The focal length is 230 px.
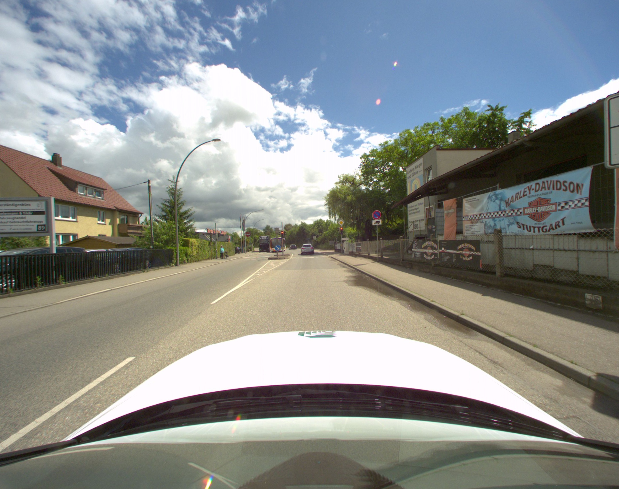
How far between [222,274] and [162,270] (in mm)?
6292

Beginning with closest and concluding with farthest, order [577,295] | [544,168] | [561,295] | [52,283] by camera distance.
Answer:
[577,295] < [561,295] < [544,168] < [52,283]

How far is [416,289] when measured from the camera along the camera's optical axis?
22.0 ft

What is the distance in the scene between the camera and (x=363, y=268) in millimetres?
12069

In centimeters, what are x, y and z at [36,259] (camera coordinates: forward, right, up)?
(854, -1021, -60)

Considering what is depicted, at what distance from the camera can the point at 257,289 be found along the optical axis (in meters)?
7.76

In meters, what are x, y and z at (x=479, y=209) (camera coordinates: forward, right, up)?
(7.98, 5.71, 1.13)

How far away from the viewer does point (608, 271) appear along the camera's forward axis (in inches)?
184

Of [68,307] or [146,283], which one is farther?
[146,283]

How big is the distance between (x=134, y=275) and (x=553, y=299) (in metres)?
17.4

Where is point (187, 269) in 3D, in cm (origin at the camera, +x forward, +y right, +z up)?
(1657, -907, -184)

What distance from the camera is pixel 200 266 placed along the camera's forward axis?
18.7 m

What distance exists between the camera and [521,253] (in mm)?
6565

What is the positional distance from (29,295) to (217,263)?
14163mm

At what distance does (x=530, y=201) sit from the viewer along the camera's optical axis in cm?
616

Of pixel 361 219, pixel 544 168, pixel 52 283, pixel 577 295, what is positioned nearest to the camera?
pixel 577 295

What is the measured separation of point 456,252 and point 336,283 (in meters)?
4.14

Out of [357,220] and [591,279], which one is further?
[357,220]

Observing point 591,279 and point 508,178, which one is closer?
point 591,279

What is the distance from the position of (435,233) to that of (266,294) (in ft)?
27.1

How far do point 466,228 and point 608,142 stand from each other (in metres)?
5.66

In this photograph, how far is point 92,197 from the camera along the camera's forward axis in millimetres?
26447

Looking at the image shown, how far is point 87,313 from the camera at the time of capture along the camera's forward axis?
18.3 feet
